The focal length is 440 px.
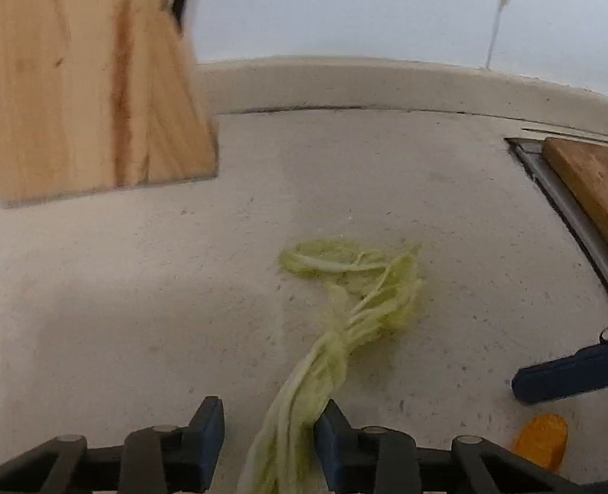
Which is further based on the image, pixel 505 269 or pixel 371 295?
pixel 505 269

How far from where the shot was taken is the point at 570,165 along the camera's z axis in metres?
0.279

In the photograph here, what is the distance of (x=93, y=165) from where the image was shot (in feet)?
0.836

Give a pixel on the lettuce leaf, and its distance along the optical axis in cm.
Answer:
(324, 364), 16.7 cm

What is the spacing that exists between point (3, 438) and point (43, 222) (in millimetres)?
148

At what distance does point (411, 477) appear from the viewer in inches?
2.91

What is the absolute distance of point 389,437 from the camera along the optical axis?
3.69 inches

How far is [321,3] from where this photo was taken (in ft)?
1.010

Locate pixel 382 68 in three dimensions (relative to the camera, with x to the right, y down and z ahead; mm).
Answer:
(65, -147, 337)

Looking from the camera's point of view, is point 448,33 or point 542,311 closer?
point 542,311

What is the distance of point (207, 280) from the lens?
21.9 centimetres

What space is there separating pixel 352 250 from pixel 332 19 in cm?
20.4

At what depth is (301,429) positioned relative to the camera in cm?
13.8

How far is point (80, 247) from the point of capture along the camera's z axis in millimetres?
234

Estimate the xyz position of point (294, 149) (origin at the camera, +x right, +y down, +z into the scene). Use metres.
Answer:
(-0.006, -0.069, 0.308)

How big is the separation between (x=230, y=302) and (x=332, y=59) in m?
0.229

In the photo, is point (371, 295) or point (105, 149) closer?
point (371, 295)

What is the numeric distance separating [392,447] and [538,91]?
1.277 ft

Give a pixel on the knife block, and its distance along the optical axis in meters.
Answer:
[78,47], 0.201 meters
